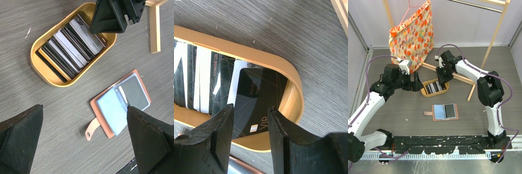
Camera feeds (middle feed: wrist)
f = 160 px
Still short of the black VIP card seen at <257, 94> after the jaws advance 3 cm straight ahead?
No

